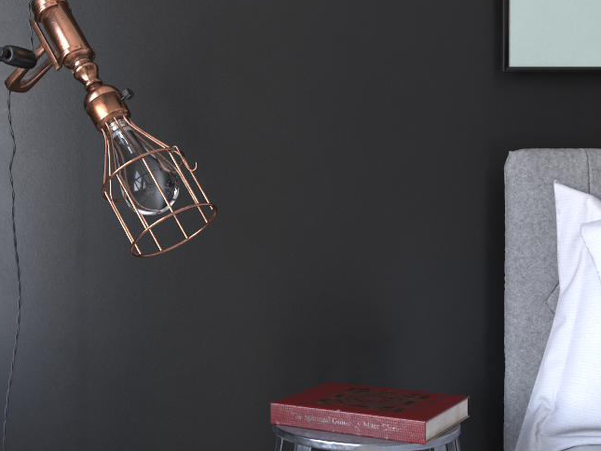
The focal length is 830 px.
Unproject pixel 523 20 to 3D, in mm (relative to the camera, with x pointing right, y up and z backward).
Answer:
(615, 564, -2307)

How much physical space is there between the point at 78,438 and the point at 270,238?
79 cm

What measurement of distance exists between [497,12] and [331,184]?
2.20 feet

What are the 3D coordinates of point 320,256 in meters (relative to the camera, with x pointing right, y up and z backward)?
(0.06, -0.09, -2.35)

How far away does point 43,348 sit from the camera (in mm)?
2332

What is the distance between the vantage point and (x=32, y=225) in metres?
2.33

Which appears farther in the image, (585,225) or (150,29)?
(150,29)

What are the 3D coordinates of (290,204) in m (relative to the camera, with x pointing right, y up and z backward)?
(-0.03, 0.06, -2.35)

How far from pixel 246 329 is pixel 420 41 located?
95cm

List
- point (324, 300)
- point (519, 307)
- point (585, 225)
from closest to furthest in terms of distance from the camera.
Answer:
point (585, 225)
point (519, 307)
point (324, 300)

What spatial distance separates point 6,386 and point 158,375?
44 cm

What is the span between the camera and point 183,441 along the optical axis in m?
2.34

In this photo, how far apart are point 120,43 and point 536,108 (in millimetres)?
1189

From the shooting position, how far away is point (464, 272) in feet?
7.71

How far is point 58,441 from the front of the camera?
233 cm

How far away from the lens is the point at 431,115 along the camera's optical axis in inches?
92.5

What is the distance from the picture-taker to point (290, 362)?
234cm

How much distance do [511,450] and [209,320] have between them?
2.95 feet

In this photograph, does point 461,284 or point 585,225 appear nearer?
point 585,225

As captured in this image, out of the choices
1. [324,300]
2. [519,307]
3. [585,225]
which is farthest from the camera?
[324,300]

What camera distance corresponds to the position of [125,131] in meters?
1.56

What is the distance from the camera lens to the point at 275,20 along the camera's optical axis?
235 centimetres
